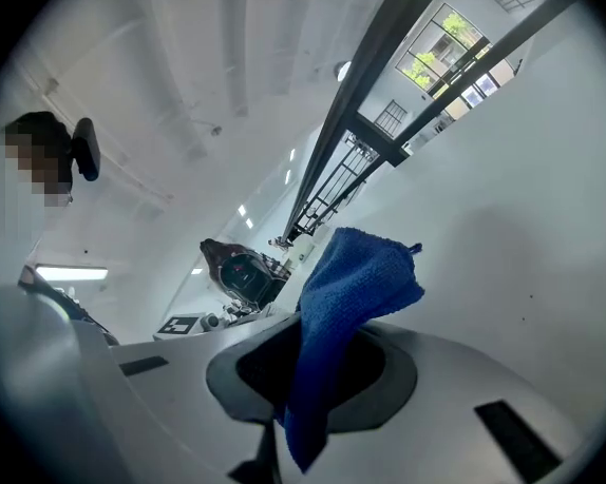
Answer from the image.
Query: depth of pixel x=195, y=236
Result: About 3.24 m.
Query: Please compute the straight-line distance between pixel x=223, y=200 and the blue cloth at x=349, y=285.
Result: About 3.90 m.
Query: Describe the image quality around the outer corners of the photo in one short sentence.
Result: The corners are dark from vignetting, and the wide-angle view looks distorted.
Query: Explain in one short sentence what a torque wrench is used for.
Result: A torque wrench is used to tighten a bolt or nut to a specific torque.
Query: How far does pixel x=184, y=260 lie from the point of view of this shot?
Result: About 3.16 m.
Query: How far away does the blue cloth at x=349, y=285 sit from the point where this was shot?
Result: About 0.08 m.
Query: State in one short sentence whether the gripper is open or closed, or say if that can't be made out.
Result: The gripper's jaws can't be made out clearly enough to tell whether it is open or closed.
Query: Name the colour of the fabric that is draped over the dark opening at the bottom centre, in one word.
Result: Blue
